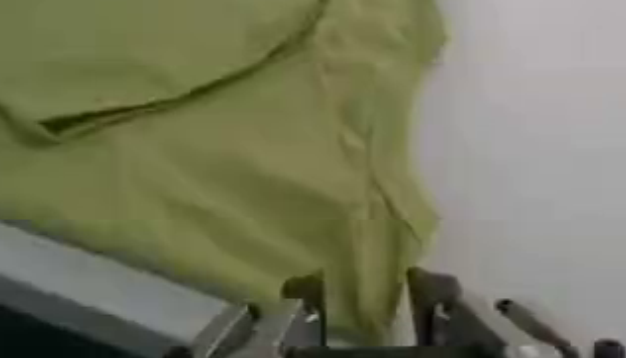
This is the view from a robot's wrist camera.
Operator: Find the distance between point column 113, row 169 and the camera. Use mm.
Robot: 286 mm
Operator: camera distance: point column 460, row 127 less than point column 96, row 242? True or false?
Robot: false
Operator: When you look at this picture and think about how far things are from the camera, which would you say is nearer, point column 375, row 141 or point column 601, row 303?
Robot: point column 601, row 303
